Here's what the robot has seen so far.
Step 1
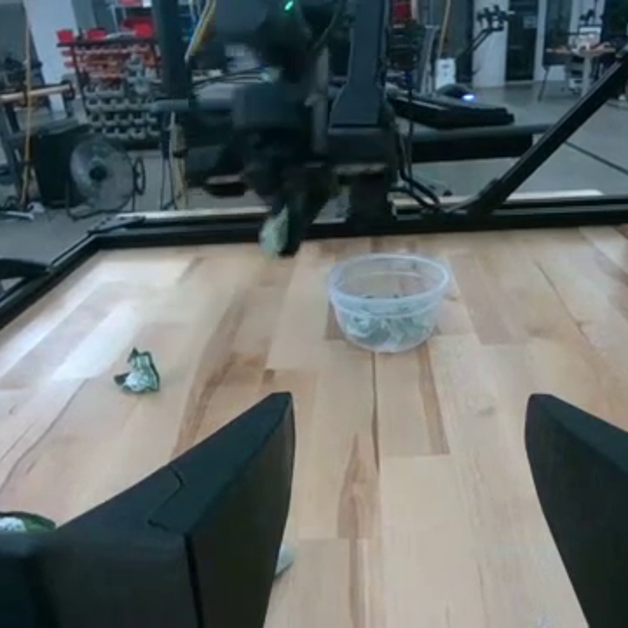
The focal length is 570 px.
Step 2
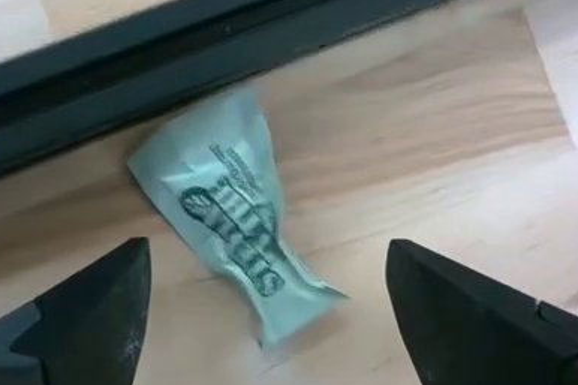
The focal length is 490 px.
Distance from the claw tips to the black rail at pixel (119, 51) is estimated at 2.3 inches.
